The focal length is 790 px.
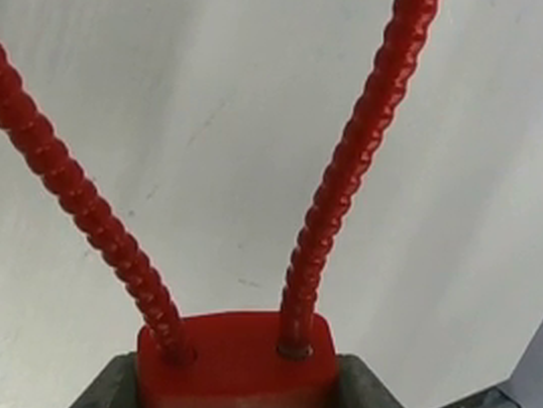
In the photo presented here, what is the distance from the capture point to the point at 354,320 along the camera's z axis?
383 millimetres

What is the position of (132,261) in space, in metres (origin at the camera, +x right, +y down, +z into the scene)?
(-0.021, 0.009, 0.118)

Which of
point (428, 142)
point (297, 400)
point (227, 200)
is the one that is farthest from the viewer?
point (428, 142)

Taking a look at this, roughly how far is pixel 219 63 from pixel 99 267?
0.071 m

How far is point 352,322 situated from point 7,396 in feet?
0.620

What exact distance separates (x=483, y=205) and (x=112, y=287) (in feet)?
0.792

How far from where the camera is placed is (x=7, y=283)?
0.707ft

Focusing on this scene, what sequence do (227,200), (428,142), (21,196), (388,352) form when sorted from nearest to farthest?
1. (21,196)
2. (227,200)
3. (428,142)
4. (388,352)

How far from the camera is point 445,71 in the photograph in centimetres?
32.7

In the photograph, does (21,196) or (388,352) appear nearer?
(21,196)

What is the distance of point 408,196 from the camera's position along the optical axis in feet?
1.176

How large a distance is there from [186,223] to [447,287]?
0.766ft

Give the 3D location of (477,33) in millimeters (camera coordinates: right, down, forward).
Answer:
(84, -69, 329)

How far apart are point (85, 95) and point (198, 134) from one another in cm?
4.6

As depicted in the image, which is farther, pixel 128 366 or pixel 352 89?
pixel 352 89

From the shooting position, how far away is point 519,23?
35.1 cm

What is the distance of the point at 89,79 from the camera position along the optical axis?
8.00 inches

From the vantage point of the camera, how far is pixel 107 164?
22.1 cm

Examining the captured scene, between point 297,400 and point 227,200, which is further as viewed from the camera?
point 227,200

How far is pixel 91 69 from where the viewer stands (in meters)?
0.202

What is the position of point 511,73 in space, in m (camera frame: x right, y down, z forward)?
(0.110, -0.059, 0.370)

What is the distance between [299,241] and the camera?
0.123 metres

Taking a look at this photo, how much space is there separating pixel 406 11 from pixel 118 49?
0.114m
